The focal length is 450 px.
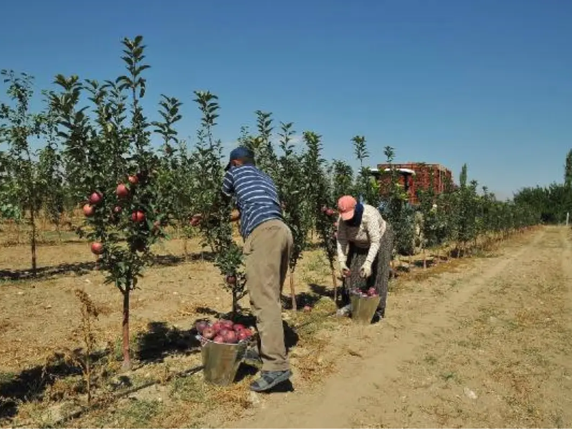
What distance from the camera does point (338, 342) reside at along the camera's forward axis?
638 centimetres

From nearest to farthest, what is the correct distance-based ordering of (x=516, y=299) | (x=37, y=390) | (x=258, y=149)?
(x=37, y=390), (x=258, y=149), (x=516, y=299)

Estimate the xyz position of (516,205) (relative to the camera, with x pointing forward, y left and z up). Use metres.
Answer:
(34.32, -17.78, 0.68)

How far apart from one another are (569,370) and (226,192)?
4789 mm

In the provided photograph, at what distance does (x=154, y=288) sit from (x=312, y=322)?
408cm

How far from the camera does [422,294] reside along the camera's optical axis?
994 cm

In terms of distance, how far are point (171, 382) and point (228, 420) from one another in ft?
3.12

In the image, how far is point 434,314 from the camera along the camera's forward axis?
8.18 metres

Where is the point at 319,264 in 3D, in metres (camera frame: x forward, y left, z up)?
(13.94, -1.05, -1.55)

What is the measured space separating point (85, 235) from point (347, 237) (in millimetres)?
3917

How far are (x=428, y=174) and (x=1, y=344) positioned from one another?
13.1 meters

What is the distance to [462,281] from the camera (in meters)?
11.9

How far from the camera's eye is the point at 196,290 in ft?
32.3

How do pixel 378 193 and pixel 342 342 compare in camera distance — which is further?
pixel 378 193

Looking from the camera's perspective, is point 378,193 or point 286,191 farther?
point 378,193

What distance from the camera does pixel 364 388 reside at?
4918 mm

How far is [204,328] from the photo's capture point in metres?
4.76

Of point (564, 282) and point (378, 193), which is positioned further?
point (564, 282)

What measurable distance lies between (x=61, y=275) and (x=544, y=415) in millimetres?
10697

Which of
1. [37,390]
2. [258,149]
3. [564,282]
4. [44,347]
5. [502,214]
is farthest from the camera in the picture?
[502,214]

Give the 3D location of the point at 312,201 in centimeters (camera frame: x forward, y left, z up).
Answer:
(827, -48, 23)

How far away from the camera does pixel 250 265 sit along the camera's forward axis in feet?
15.4

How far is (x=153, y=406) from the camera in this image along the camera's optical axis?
429 cm
